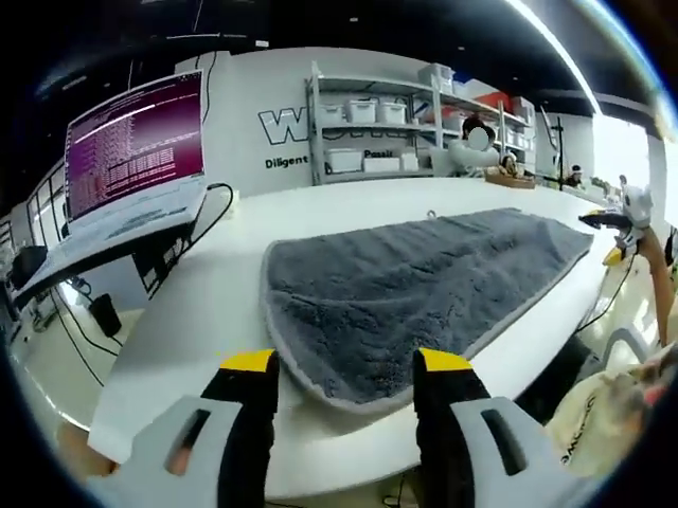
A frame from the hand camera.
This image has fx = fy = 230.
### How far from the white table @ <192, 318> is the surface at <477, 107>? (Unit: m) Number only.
4.035

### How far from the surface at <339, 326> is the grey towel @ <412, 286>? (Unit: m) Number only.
0.097

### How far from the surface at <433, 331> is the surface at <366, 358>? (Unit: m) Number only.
0.063

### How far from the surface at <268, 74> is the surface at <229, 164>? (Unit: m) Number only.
1.249

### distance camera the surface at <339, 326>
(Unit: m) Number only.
0.183

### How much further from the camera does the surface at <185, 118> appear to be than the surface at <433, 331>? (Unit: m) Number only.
0.096

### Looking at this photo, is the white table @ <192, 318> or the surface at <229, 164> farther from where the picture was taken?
surface at <229, 164>

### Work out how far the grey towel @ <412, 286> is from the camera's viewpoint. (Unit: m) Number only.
0.235

